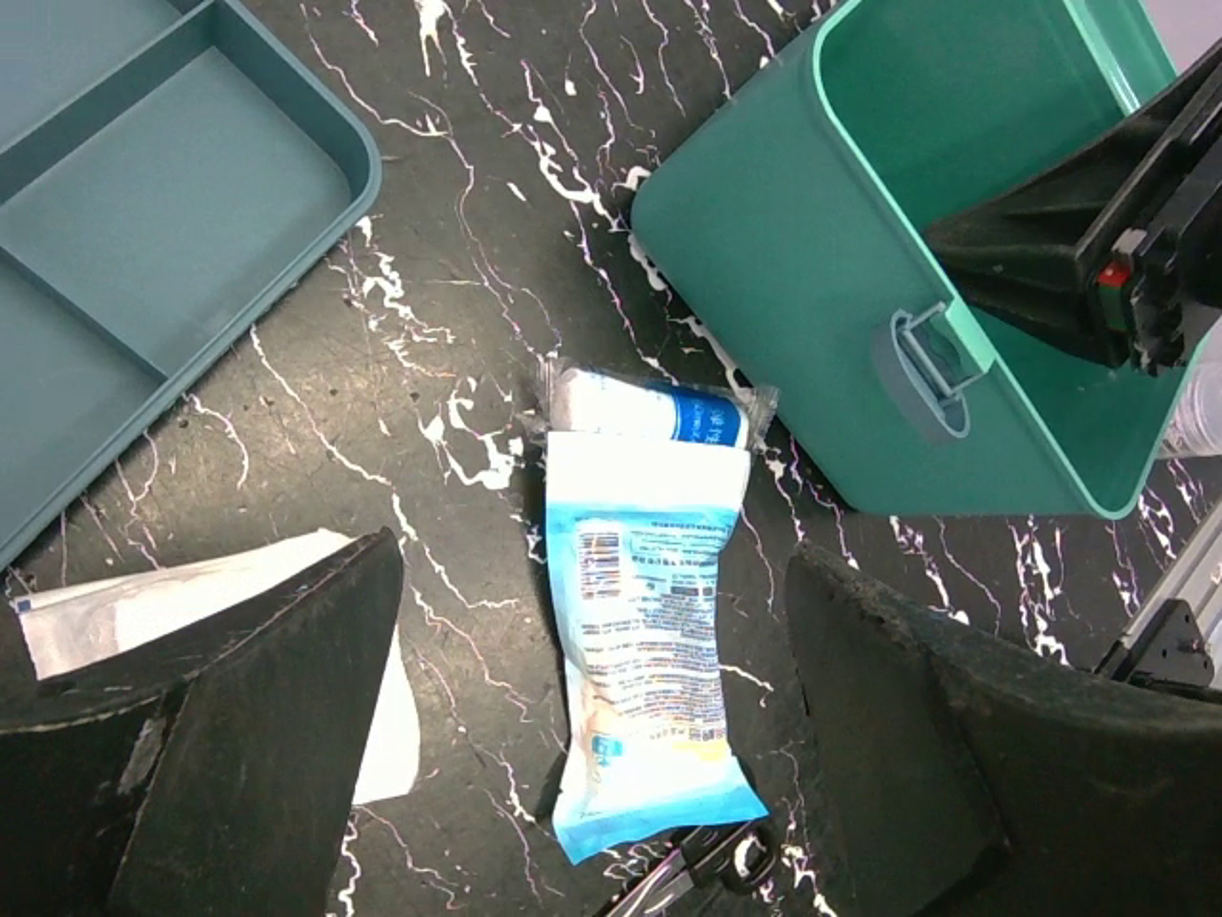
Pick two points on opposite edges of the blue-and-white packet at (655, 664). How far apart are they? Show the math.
Physical size ≈ 15.2 cm
Edges: (650, 439), (660, 829)
Size in the image = √((660 − 650)² + (829 − 439)²) = 390 px
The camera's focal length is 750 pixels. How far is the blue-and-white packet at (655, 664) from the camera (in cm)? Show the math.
Distance = focal length × physical size / size in the image = 750 × 15.2 / 390 = 29.2 cm
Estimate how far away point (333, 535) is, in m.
0.261
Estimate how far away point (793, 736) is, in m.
0.357
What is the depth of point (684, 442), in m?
0.306
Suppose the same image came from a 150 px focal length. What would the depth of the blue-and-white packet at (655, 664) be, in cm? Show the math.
Distance = focal length × physical size / size in the image = 150 × 15.2 / 390 = 5.8 cm
